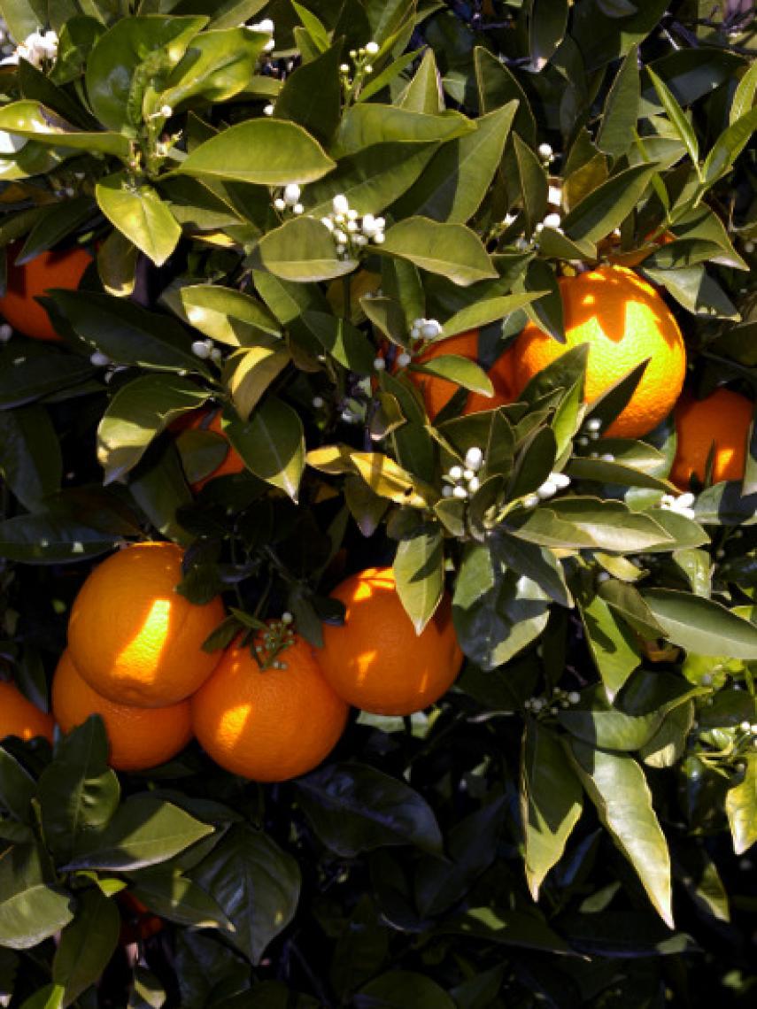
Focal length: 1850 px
[request] Depth estimate for the cluster of buds at (352,227), please. Roughly is fine. Don't use digits.
[reply] seventy-nine centimetres
[request] Say the depth of the orange at (614,345). Roughly is fine. Don't use digits.
[reply] eighty-five centimetres
[request] What distance separates the leaf at (628,819) from the camera? Roughly is fine. Don't use digits.
[reply] eighty-nine centimetres
[request] Please give distance of the spot at (634,530) from the leaf at (628,819). Roughly is fine. Don't use digits.
[reply] seventeen centimetres
[request] How far away from the viewer does the spot at (130,733) sit? Roughly is fine. Don't use digits.
[reply] ninety-two centimetres
